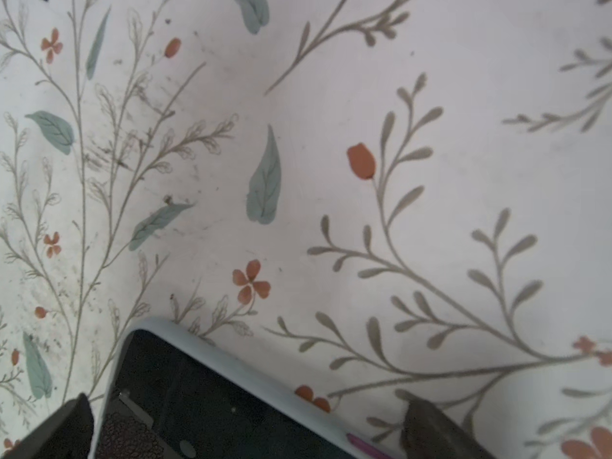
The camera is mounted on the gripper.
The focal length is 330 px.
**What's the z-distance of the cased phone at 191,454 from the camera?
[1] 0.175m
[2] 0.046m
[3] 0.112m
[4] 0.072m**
3

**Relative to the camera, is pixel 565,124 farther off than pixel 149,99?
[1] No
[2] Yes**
1

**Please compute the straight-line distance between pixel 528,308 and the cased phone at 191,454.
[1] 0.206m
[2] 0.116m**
2

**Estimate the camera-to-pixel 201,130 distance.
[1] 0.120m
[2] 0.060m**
1

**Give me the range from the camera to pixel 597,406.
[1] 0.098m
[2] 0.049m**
1

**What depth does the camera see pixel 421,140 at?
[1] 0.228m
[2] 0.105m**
2

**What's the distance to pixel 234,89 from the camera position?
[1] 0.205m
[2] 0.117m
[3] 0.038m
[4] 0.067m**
2

